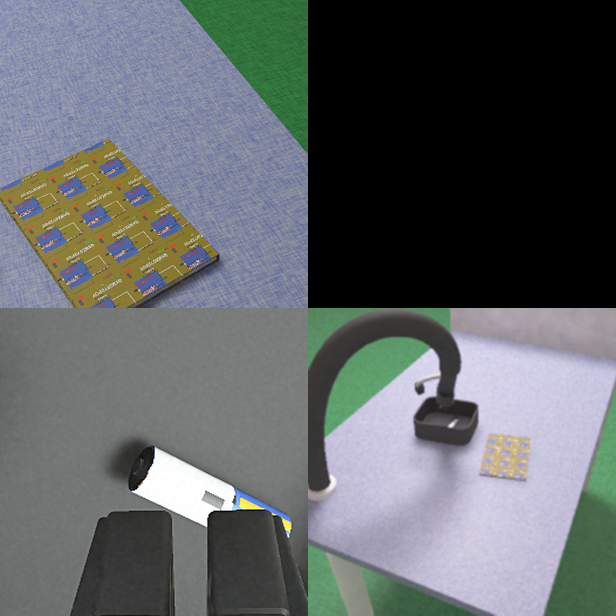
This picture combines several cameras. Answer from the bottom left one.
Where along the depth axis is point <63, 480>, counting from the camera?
18.7 cm
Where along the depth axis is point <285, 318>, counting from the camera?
17.5 cm
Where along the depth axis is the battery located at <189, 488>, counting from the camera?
17.9 cm
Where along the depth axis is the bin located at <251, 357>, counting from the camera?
17.9 cm
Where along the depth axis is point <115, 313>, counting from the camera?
16.8 cm
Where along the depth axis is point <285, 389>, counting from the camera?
18.5 cm
